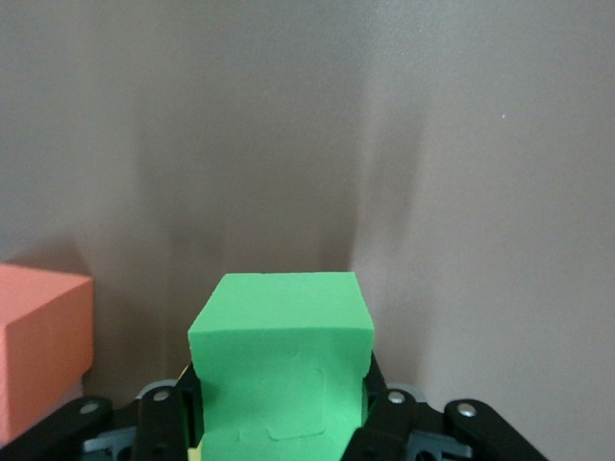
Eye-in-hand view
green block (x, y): (281, 369)
